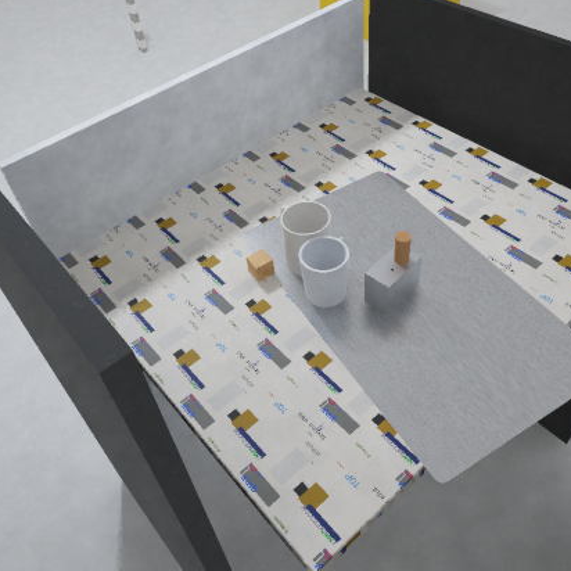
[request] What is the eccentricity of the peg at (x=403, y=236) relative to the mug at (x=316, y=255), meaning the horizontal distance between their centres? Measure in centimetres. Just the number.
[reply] 13.3
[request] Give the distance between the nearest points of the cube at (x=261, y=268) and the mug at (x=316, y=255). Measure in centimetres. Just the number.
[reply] 6.9
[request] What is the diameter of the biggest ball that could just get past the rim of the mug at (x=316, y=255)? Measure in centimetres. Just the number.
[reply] 7.7
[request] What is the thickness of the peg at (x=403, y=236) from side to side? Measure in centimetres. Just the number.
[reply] 2.6
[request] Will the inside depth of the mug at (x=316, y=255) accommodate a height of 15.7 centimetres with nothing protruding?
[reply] no
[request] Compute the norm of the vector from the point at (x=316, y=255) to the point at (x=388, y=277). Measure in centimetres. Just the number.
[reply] 14.0
